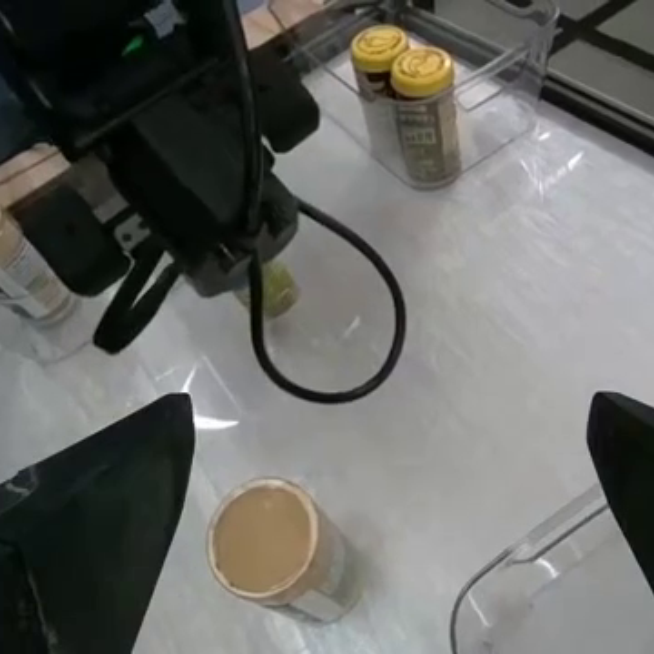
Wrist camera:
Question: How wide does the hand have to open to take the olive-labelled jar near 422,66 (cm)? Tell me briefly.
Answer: It measures about 4.8 centimeters.

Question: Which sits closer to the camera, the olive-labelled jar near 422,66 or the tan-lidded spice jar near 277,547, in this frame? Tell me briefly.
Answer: The tan-lidded spice jar is closest.

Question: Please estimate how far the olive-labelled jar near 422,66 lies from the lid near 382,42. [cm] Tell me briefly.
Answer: My estimate is 5.0 centimeters.

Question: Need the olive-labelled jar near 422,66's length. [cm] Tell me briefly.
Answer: Looks like 11.8 centimeters.

